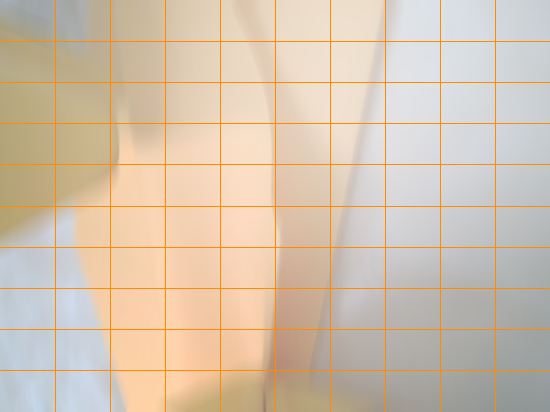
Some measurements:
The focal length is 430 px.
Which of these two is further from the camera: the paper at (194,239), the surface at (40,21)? The surface at (40,21)
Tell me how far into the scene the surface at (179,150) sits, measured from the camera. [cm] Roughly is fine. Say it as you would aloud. Ten centimetres
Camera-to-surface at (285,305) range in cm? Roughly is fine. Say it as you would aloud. Nine centimetres
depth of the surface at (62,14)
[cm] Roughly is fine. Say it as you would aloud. Fourteen centimetres
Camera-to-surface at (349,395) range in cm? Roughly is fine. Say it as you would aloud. Eight centimetres
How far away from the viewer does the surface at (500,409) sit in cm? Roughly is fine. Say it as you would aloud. Six centimetres
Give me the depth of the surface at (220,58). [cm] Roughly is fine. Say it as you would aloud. Nine centimetres
